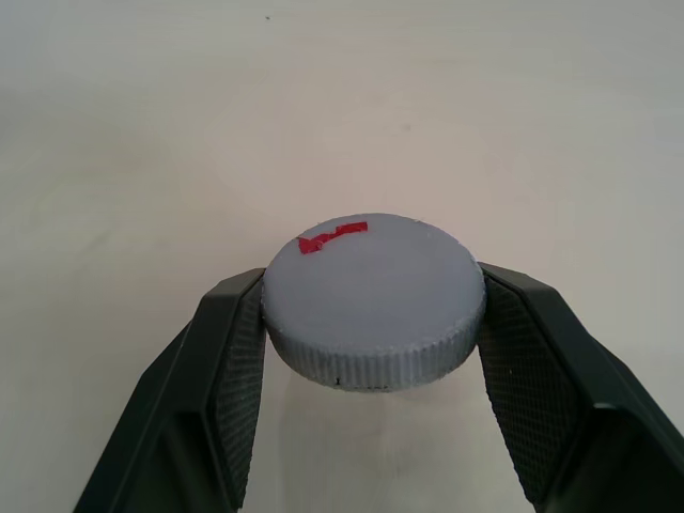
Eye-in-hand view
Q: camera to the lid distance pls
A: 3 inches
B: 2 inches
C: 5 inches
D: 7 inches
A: A
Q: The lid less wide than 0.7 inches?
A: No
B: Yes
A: A
